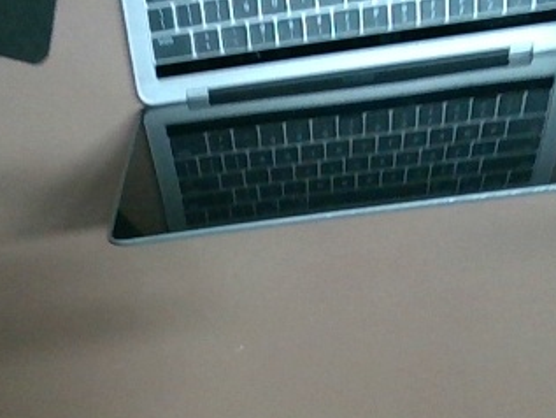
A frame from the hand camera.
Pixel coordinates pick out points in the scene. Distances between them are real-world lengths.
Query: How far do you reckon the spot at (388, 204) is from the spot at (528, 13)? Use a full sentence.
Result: From the spot at (388, 204) to the spot at (528, 13) it is 25 centimeters.
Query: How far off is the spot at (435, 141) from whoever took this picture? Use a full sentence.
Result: Along the camera's viewing axis, the spot at (435, 141) is 37 centimeters out.
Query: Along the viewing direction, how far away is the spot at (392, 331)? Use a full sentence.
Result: From the lens, the spot at (392, 331) is about 55 centimeters away.
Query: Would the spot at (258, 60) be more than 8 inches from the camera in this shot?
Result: yes
